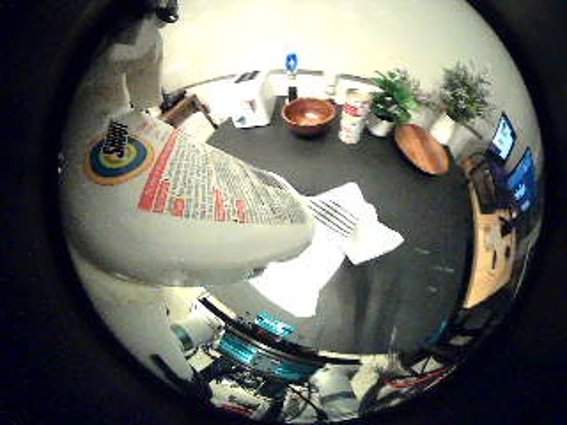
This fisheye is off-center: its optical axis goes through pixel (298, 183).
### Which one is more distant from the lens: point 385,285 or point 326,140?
point 326,140

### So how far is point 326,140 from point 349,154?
9.9 cm

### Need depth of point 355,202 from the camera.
25.4 cm

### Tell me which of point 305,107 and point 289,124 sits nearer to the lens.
point 289,124

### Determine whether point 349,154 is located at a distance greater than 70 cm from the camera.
nope

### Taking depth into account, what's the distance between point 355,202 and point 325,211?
6.3 cm

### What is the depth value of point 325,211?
26.1 cm

